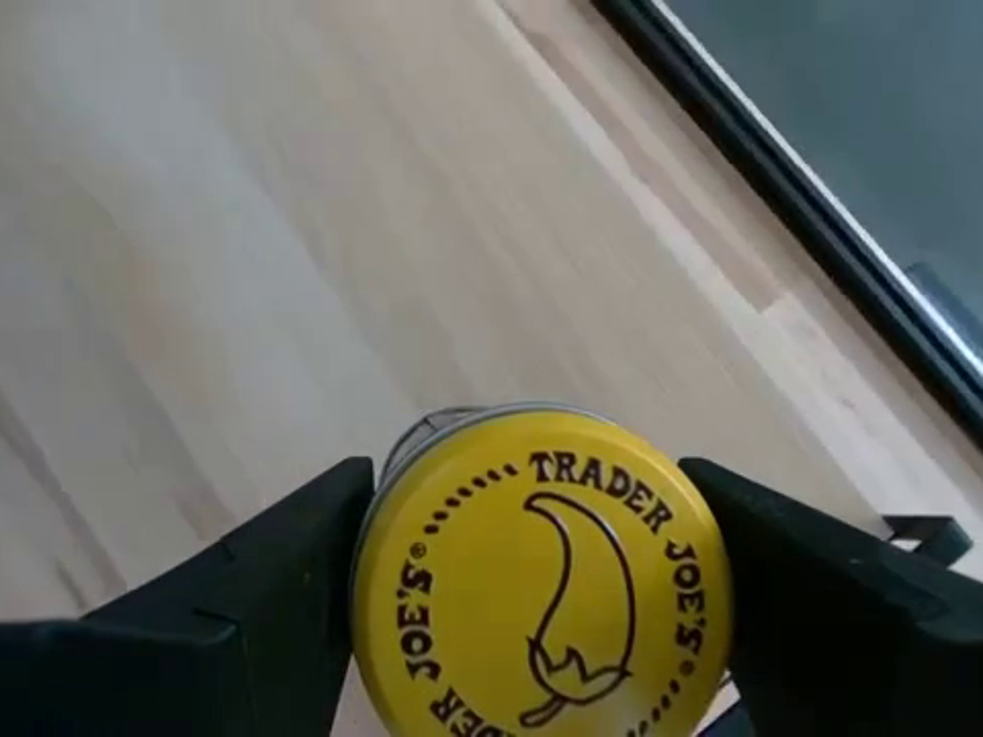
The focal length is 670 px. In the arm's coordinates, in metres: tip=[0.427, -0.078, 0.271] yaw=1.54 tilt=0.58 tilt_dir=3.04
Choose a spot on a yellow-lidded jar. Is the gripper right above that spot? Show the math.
Yellow-lidded jar: at (541, 574)
Going straight down, the gripper lands at: (532, 484)
Offset right in the picture ≈ -0.004 m
Offset up in the picture ≈ -0.012 m
Picture right, in the arm's axes = (cos(yaw), sin(yaw)) = (cos(1.54), sin(1.54)) = (0.031, 1.000)
Picture up, in the arm's axes = (-sin(yaw), cos(yaw)) = (-1.000, 0.031)
Move = offset right × picture right + offset up × picture up = -0.004 × (0.031, 1.000) + (-0.012) × (-1.000, 0.031) = (0.012, -0.004) m
Goal = tip + move = (0.427, -0.078) + (0.012, -0.004) = (0.439, -0.082) m
Length of the move = √(0.012² + (-0.004)²) = 0.013 m
Lined up (within 0.02 m)? 0.013 < 0.02, so yes
